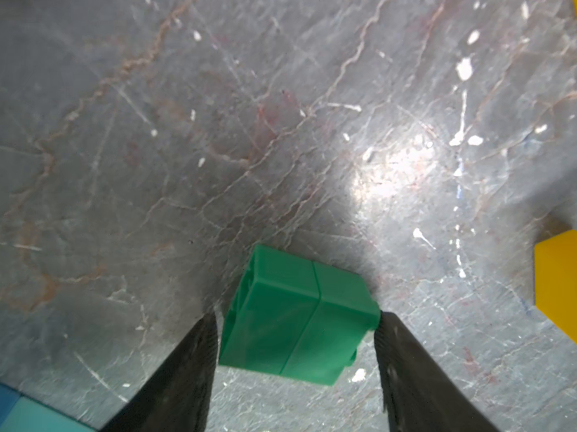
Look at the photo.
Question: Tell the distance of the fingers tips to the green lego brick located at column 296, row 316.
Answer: 1.0 inches

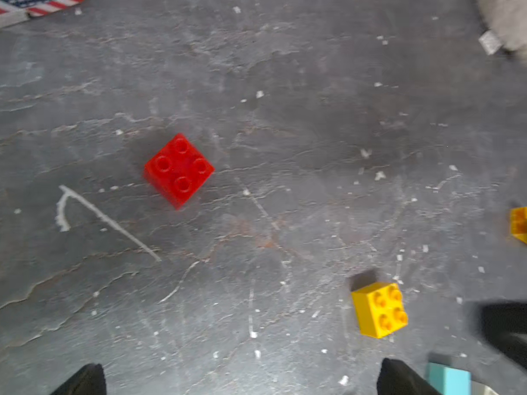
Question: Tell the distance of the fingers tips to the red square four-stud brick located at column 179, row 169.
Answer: 4.7 inches

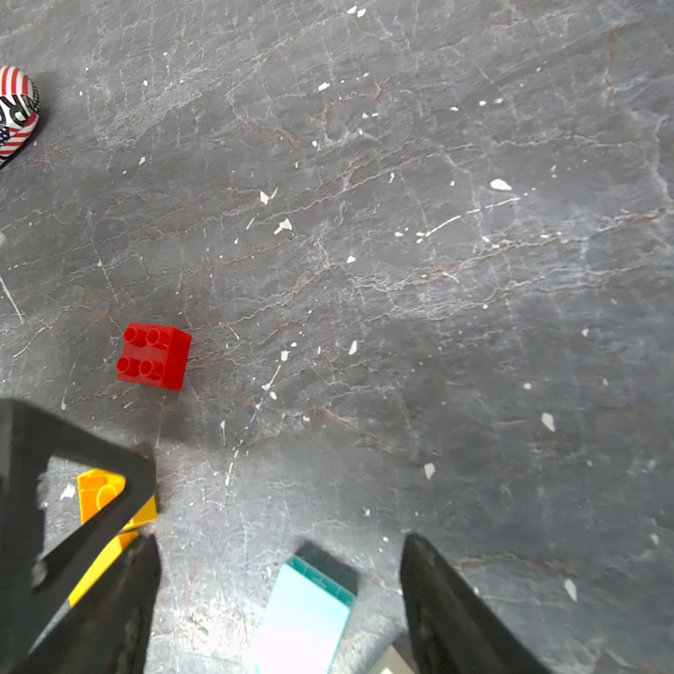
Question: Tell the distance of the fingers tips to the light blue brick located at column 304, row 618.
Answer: 3.3 inches

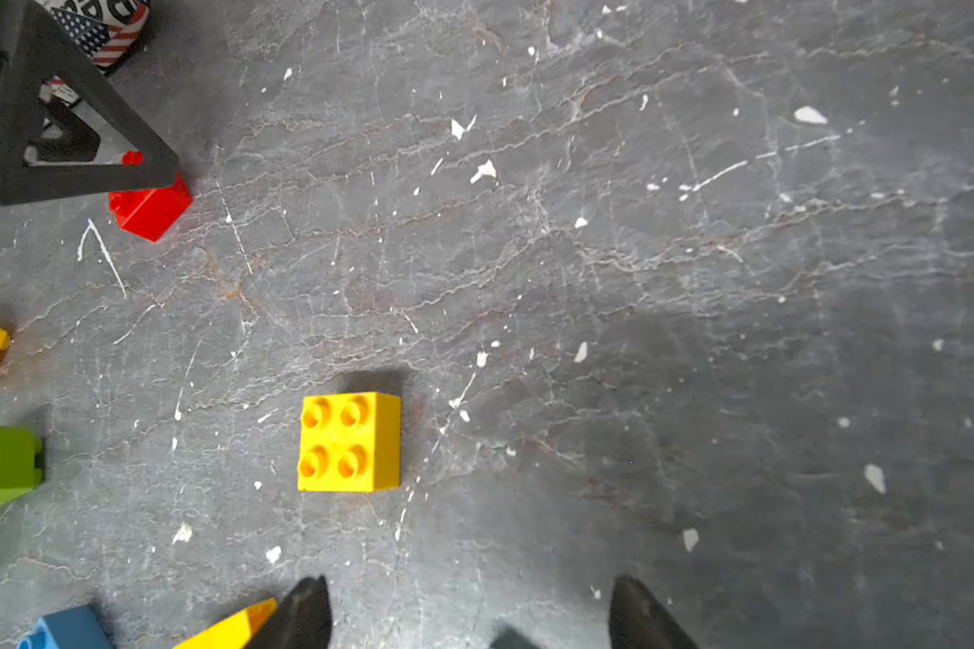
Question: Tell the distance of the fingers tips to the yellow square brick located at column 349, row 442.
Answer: 3.4 inches

